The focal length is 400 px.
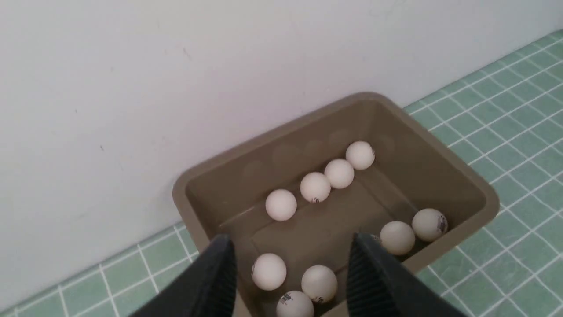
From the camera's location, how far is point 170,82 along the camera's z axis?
37.9 centimetres

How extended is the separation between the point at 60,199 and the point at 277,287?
0.247m

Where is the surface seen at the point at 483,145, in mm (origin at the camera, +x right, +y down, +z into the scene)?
(297, -26, 593)

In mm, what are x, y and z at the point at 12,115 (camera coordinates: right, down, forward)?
(-219, -39, 322)

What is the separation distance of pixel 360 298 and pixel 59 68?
30.8 cm

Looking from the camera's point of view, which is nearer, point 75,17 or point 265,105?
point 75,17

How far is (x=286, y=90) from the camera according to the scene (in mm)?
470

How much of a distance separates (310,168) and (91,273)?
306mm

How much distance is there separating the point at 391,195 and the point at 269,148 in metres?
0.183

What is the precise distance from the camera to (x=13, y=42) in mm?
282

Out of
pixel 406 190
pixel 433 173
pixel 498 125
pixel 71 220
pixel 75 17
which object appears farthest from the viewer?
pixel 498 125

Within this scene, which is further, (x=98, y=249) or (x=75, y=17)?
(x=98, y=249)

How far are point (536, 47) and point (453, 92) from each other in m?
0.228

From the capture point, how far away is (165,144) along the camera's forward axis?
43.1 cm

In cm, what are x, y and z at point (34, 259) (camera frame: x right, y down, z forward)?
(-26.8, 10.3, 43.1)

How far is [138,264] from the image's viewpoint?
18.93 inches

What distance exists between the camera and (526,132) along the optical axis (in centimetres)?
61.0

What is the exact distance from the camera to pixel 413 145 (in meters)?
0.495

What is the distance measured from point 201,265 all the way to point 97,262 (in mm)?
447

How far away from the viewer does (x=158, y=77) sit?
367mm

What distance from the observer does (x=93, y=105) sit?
0.354 m

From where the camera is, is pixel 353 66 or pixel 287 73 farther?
pixel 353 66

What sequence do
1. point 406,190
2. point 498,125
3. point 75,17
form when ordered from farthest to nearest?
point 498,125 → point 406,190 → point 75,17
